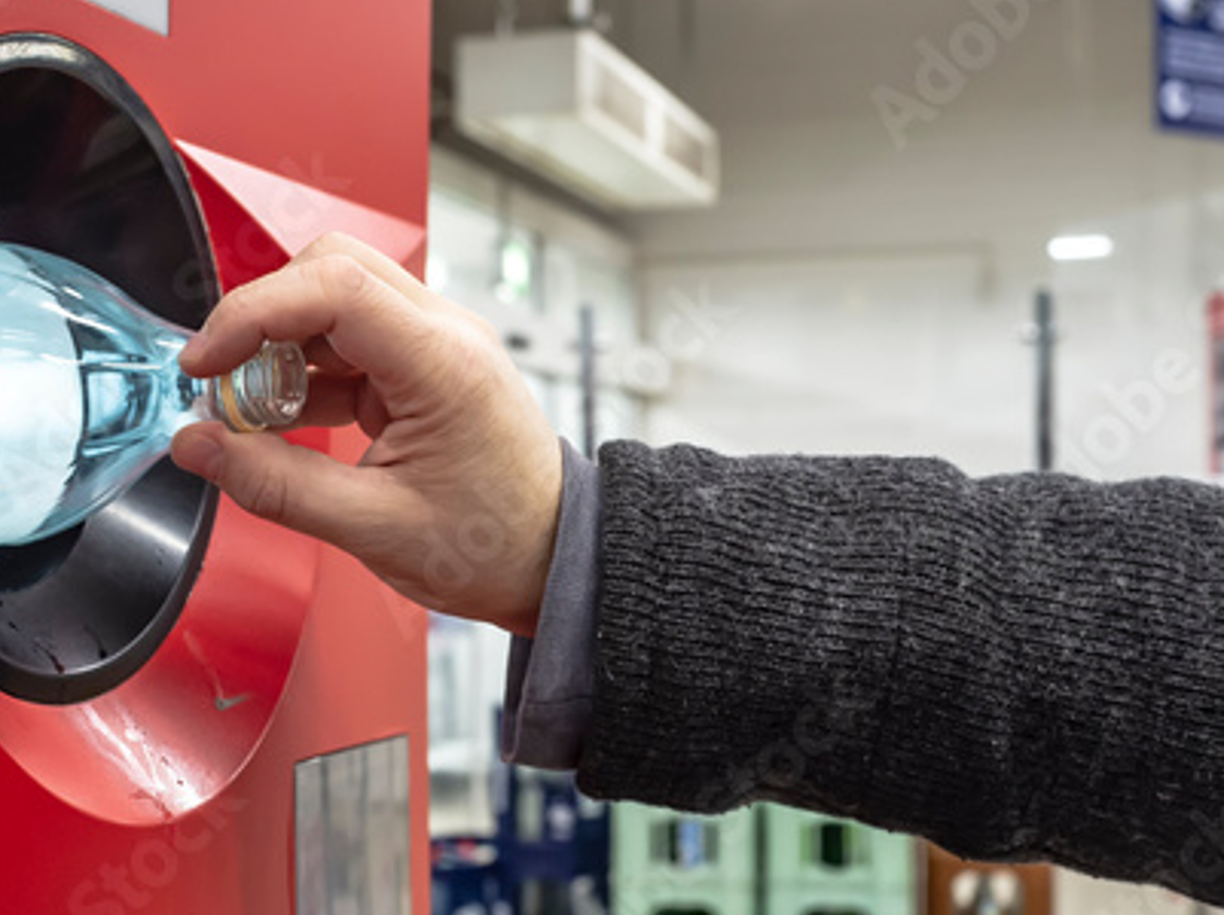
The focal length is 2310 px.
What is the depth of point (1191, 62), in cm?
619.0
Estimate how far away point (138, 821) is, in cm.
115.9
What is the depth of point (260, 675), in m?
1.283
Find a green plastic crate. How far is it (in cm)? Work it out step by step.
Position in the image: (834, 852)
Endpoints: (764, 840), (914, 867)
Size in pixels = √((914 - 764)² + (867 - 840)²) = 152 px
True size ≈ 31.9 cm
Depth = focal length · true size / size in pixels = 2310 · 31.9 / 152 = 484.8 cm
